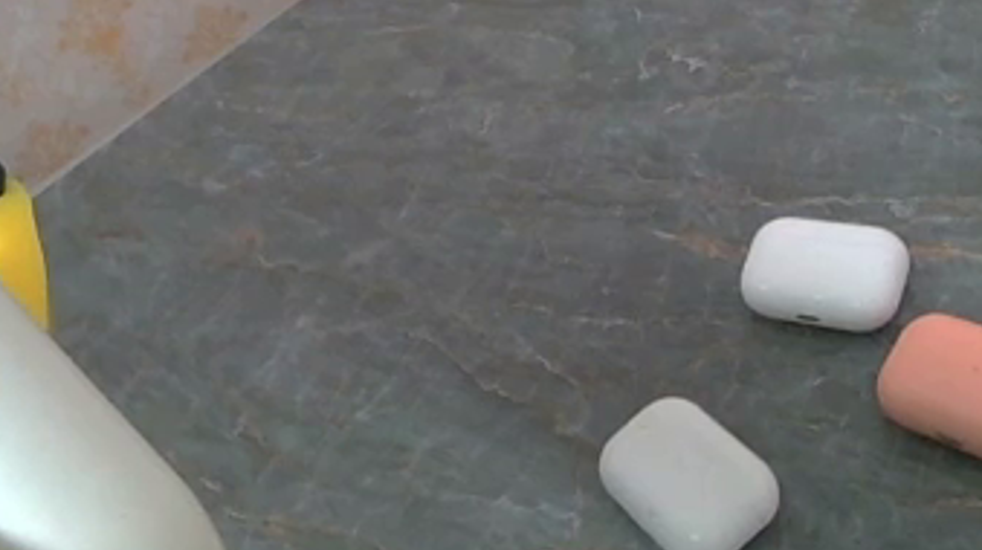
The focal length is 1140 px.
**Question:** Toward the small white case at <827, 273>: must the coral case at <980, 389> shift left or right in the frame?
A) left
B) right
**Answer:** A

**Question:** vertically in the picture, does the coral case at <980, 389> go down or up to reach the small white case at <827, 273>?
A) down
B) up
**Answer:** B

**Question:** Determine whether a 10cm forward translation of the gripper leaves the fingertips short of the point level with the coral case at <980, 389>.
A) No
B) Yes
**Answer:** B

